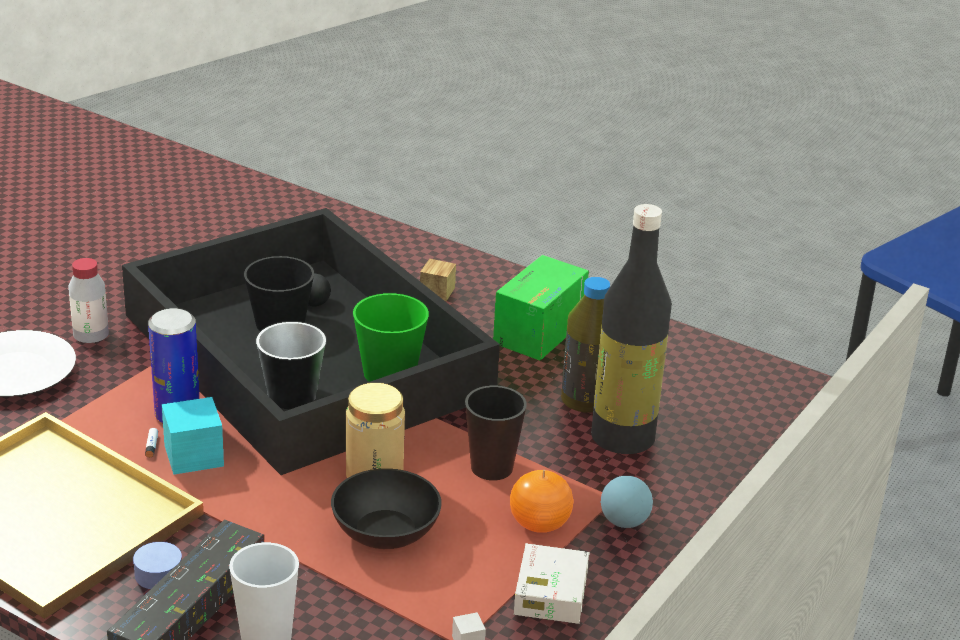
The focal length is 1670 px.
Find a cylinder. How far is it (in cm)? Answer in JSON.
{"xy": [154, 562], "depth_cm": 171.0}
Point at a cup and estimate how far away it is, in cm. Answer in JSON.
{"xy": [279, 290], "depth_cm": 206.6}
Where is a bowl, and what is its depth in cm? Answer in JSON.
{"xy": [386, 507], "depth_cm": 182.6}
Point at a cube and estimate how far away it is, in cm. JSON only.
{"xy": [193, 435], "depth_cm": 185.0}
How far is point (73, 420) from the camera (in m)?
1.947
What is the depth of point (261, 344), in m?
1.972
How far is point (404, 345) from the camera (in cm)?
198.9
